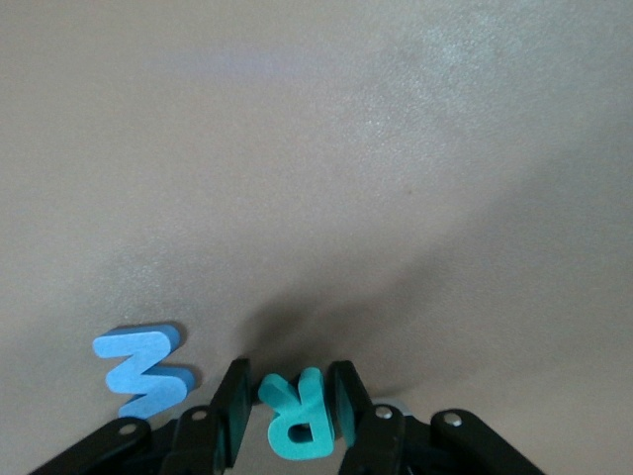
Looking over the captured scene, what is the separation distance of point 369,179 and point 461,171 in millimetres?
34

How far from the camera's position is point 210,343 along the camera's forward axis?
0.507ft

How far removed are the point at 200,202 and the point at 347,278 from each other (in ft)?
0.21

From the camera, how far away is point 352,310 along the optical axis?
0.490ft

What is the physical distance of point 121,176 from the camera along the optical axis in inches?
5.87

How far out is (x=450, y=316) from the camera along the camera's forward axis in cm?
14.7

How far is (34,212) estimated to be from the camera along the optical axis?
153 mm

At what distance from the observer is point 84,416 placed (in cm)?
16.2

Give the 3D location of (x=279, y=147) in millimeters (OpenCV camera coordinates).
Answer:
(-15, -34, 144)

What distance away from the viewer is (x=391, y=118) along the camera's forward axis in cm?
14.1

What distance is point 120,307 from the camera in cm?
15.5

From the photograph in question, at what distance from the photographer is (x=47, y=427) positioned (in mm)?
163

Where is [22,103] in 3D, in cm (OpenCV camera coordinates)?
(-11.6, -5.3, 14.8)

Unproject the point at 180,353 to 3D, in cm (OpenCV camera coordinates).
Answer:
(-5.7, 4.7, 15.6)

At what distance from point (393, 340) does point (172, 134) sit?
0.12 metres

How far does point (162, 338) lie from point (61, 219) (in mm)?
64

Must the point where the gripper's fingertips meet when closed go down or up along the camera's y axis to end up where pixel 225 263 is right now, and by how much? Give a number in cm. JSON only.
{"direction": "up", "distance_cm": 5.0}

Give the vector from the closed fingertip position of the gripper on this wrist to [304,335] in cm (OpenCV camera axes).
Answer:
(0.5, -2.1, -1.2)

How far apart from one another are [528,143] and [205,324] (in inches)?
5.57

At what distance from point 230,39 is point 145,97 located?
39 mm

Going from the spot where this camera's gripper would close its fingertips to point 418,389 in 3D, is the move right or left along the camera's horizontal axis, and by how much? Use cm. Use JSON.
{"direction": "right", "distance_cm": 5.1}

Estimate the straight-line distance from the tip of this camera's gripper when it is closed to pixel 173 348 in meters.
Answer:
0.05
